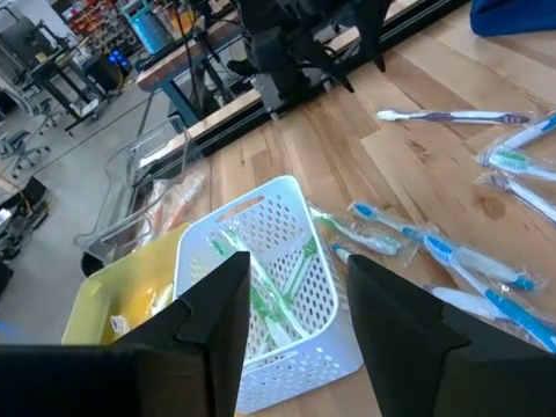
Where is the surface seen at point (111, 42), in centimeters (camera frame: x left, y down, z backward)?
(235.2, -234.8, -521.5)

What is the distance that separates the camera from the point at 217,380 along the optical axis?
0.07m

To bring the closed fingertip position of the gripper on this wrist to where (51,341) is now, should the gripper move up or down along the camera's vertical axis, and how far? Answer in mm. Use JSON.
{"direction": "down", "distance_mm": 773}

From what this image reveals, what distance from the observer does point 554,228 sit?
0.31m

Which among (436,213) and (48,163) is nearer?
(436,213)

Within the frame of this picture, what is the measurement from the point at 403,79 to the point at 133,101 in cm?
506.0

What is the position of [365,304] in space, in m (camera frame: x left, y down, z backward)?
(-0.021, 0.023, -0.091)

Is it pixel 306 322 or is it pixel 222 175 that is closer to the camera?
pixel 306 322

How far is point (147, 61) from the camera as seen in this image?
5.618ft

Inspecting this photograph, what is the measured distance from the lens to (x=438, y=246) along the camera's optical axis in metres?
0.32

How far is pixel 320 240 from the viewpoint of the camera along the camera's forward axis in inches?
12.44

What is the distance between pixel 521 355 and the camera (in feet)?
0.18

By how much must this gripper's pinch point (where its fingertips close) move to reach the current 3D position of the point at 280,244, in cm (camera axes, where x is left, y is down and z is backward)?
(0.4, 2.2, -32.4)

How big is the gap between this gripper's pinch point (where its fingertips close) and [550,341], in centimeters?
22.8

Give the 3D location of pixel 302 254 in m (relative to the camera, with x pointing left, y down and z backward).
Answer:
(-0.027, 0.050, -0.414)

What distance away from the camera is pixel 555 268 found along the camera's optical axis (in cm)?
28.6

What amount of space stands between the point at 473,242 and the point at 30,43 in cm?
615.3

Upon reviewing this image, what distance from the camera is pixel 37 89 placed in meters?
5.21

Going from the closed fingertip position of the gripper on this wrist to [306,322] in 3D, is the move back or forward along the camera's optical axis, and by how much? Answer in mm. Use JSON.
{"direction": "forward", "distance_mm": 243}

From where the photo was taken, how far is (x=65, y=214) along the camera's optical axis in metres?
3.50

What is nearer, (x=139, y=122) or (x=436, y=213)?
(x=436, y=213)

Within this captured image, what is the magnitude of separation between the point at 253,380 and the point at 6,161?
239.83 inches

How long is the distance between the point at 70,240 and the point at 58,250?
12.2 centimetres

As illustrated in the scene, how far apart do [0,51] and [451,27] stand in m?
6.05

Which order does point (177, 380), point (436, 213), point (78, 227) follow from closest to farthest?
point (177, 380) < point (436, 213) < point (78, 227)

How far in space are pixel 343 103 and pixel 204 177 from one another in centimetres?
26.9

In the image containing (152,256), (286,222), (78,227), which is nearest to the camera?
(286,222)
